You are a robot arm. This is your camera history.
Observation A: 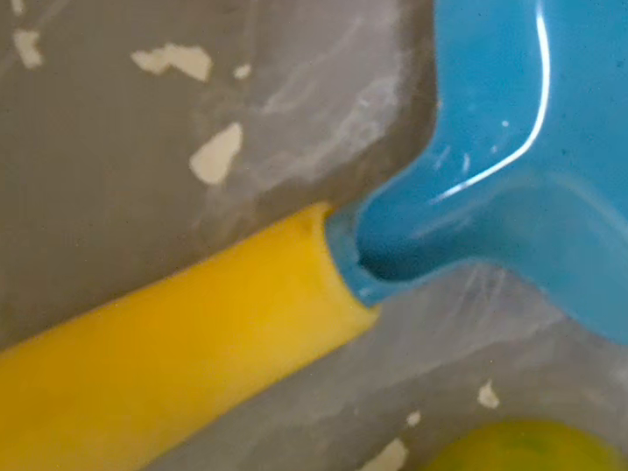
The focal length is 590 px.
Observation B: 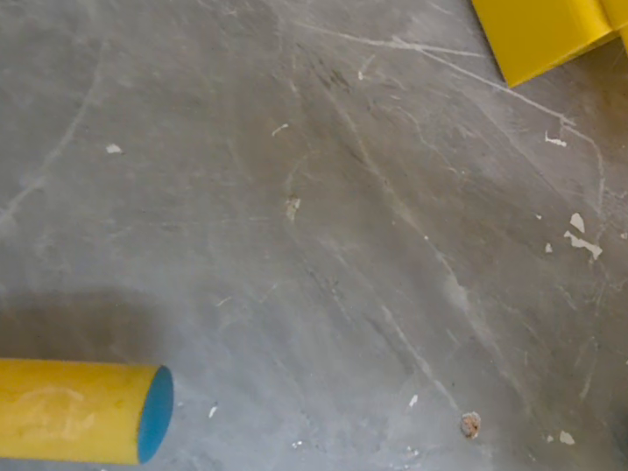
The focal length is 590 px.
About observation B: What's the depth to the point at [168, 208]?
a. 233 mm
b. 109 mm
a

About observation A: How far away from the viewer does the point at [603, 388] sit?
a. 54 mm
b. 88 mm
b

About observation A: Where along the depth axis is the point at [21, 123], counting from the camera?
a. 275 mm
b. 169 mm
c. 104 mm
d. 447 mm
c

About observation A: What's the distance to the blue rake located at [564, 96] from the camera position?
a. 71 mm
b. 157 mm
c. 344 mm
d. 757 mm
a

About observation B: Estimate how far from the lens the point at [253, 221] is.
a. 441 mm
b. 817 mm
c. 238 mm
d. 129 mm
c

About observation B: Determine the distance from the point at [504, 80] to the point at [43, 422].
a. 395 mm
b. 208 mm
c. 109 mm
b

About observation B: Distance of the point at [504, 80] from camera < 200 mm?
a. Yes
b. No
b

